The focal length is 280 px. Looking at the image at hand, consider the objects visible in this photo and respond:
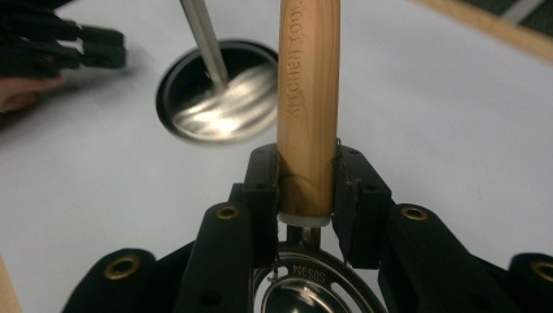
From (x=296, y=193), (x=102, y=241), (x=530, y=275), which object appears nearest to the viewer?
(x=530, y=275)

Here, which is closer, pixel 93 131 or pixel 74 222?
pixel 74 222

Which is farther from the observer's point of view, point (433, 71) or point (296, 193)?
point (433, 71)

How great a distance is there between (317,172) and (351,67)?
0.803 feet

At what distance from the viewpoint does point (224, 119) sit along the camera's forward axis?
28.2cm

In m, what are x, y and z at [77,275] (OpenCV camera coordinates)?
(-0.159, 0.096, 0.225)

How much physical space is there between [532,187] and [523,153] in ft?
0.104

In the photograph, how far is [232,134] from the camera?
0.900 ft

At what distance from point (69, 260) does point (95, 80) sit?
20.4 centimetres

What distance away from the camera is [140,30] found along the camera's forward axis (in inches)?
14.37

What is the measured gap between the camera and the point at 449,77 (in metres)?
0.289

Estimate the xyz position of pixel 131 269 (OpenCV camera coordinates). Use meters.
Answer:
(-0.030, 0.024, 0.059)

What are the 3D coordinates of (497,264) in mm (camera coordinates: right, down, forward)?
(162, 79, 206)

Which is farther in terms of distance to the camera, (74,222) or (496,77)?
(496,77)

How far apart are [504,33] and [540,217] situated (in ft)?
0.756

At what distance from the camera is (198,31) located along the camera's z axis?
233 mm

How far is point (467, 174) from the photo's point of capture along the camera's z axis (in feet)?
0.785

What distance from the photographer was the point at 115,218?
0.806 feet

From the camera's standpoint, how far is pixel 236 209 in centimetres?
7.3

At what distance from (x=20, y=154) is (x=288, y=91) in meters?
0.327

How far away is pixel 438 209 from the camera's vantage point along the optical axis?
22.8 centimetres

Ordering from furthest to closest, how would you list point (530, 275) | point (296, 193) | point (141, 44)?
point (141, 44) → point (296, 193) → point (530, 275)

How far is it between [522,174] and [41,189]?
0.429m
